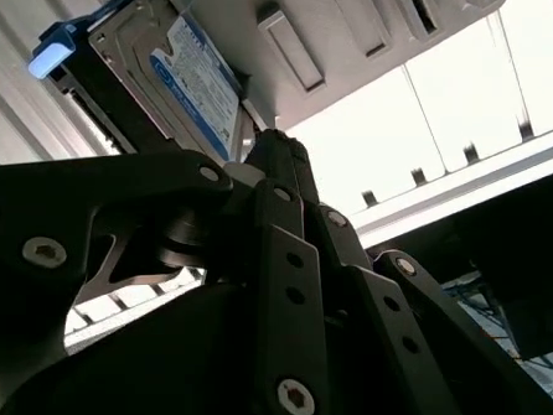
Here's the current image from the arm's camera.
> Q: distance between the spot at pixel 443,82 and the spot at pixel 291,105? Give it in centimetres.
10.3 cm or so.
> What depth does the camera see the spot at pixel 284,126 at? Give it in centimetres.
Close to 34.2 cm.
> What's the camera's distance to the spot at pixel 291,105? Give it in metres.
About 0.333 m from the camera.
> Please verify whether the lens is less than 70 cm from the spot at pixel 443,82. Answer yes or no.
Yes.
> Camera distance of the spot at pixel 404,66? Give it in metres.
0.328 m or so.
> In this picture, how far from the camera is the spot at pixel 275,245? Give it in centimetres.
9.6 cm.
